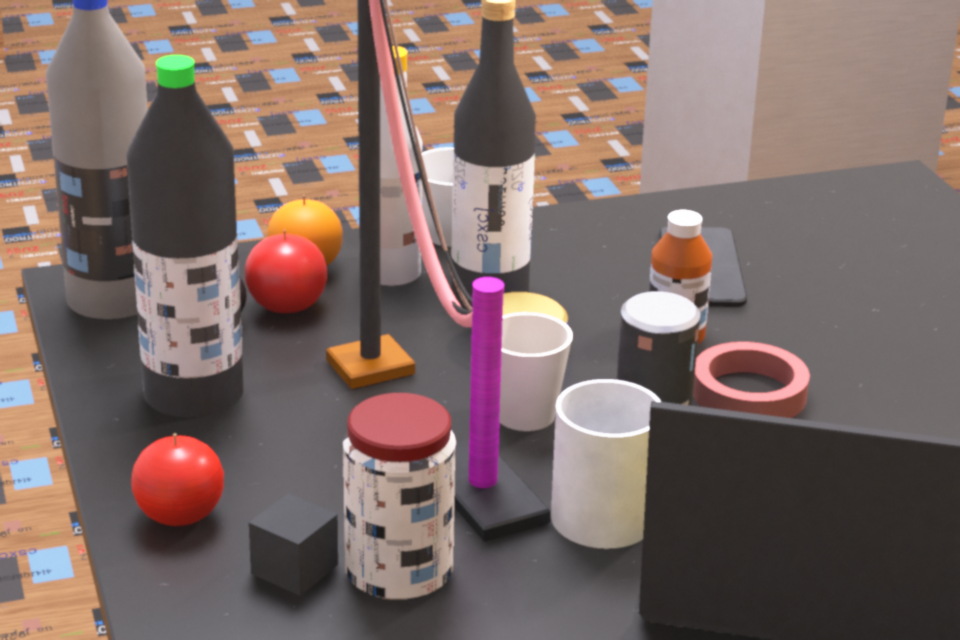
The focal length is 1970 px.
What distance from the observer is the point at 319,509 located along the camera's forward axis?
1.510 meters

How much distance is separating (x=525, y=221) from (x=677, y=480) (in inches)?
21.00

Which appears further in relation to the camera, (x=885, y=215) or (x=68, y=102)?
(x=885, y=215)

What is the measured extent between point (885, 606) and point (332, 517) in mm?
416

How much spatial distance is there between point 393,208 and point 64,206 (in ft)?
1.009

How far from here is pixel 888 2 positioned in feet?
10.191

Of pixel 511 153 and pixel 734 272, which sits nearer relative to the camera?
pixel 511 153

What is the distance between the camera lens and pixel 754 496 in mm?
1370

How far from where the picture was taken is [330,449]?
1670 mm

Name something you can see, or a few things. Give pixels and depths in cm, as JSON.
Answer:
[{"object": "bottle", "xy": [185, 250], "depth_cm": 163.0}]

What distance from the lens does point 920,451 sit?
1314 mm

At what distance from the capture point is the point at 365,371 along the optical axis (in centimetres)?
175.4

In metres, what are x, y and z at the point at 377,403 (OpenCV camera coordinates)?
(-0.076, 0.062, 1.472)

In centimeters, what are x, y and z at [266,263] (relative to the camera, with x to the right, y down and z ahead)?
(-19.8, -5.2, 183.3)

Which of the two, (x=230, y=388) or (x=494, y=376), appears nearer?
(x=494, y=376)

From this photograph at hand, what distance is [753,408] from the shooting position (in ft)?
5.617

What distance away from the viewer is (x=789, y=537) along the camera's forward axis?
138.9cm

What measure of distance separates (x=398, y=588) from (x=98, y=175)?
1.744 feet
